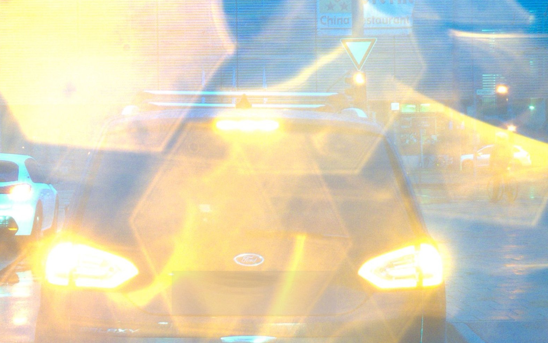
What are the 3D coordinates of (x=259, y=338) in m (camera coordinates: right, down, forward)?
(-0.05, 0.65, 4.71)

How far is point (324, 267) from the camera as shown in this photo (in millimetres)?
4719

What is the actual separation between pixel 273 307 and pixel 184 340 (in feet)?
1.22

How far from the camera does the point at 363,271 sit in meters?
4.70

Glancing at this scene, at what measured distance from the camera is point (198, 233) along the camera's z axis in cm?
472

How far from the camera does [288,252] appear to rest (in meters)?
4.72

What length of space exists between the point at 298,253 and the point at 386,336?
474mm

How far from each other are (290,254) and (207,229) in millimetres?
346

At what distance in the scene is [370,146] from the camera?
4.83 m

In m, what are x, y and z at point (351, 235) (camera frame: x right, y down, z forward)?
(0.30, 0.25, 4.66)

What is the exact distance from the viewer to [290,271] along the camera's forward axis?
4728 millimetres

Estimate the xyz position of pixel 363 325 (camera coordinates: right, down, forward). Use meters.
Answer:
(0.35, 0.60, 4.72)

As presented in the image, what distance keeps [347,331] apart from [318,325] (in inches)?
8.4

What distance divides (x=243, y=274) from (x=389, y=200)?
2.11ft

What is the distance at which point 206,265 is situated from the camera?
4.72 m

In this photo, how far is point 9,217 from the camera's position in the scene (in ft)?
58.2

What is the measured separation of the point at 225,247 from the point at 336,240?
44cm

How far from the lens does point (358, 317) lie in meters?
4.65
